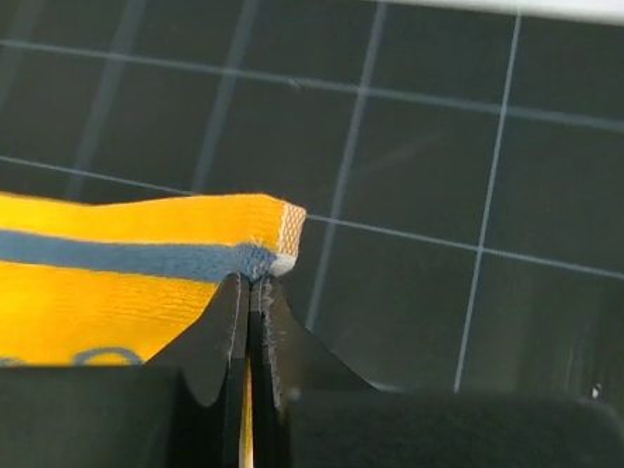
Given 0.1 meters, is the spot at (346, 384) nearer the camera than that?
Yes
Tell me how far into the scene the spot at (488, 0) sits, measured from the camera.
0.437 meters
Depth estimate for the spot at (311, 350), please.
0.094 meters
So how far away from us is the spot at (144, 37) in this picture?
0.459 meters
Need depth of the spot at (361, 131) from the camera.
0.421 meters
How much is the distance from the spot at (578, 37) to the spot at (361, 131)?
0.174 meters
